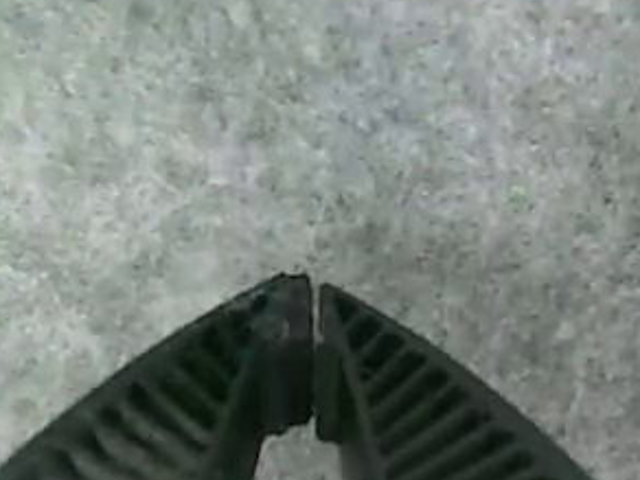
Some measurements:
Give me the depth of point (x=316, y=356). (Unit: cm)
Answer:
Approximately 11.9 cm.
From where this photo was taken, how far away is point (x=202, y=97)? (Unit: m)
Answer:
Somewhere near 0.141 m.
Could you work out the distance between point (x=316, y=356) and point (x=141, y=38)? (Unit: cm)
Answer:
Approximately 5.4 cm.
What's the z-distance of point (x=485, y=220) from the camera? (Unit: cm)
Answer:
I'd say 14.0 cm.
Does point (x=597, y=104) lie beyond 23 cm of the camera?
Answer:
No.
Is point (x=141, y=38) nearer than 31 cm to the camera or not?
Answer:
Yes.
